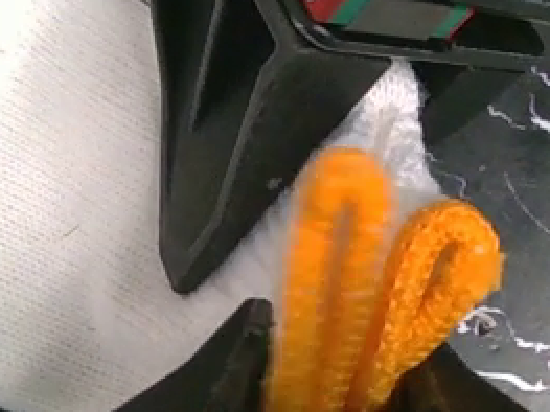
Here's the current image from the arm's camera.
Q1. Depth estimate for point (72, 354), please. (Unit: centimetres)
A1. About 19.9 centimetres

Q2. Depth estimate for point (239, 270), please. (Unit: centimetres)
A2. About 17.9 centimetres

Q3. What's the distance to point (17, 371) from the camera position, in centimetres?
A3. About 19.7 centimetres

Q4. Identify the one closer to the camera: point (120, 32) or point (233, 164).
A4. Point (233, 164)

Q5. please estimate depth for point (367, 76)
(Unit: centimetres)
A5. About 13.2 centimetres

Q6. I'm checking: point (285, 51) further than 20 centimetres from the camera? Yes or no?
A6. No

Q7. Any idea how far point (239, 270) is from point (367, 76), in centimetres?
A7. About 6.2 centimetres

